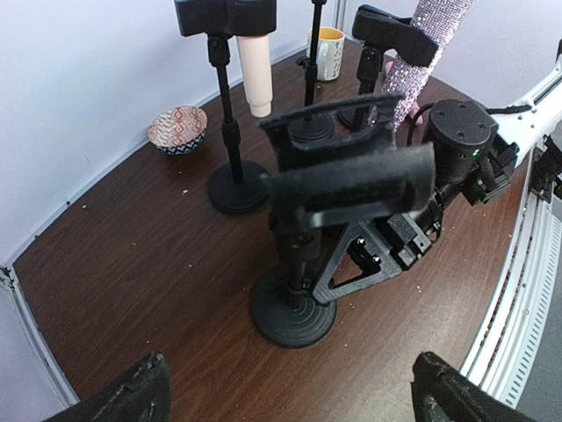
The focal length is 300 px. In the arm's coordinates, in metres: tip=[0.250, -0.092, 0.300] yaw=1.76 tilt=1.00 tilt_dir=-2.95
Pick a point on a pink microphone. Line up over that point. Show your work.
Pink microphone: at (437, 18)
Where the gripper would land: (293, 385)
Error right in the picture ≈ 0.120 m
Error up in the picture ≈ 0.235 m
Picture right, in the arm's axes = (cos(yaw), sin(yaw)) = (cos(1.76), sin(1.76)) = (-0.188, 0.982)
Picture up, in the arm's axes = (-sin(yaw), cos(yaw)) = (-0.982, -0.188)
Move = error right × picture right + error up × picture up = 0.120 × (-0.188, 0.982) + 0.235 × (-0.982, -0.188) = (-0.253, 0.074) m
Goal = tip + move = (0.250, -0.092) + (-0.253, 0.074) = (-0.003, -0.018) m
Length of the move = √((-0.253)² + 0.074²) = 0.264 m
Lined up to begin with (within 0.02 m)? 0.264 ≥ 0.02, so no
